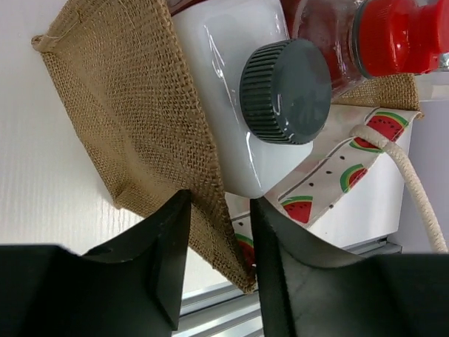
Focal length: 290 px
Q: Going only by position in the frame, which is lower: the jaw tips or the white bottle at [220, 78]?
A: the jaw tips
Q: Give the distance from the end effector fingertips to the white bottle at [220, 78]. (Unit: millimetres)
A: 70 millimetres
